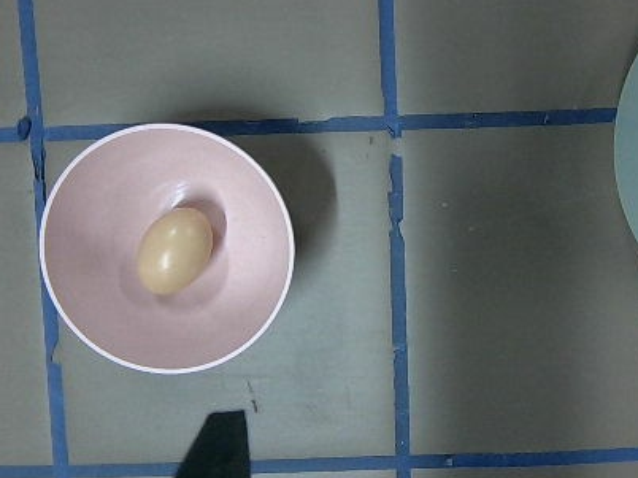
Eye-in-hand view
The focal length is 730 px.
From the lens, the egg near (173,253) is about 18 inches away.
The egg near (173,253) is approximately 2 inches in width.
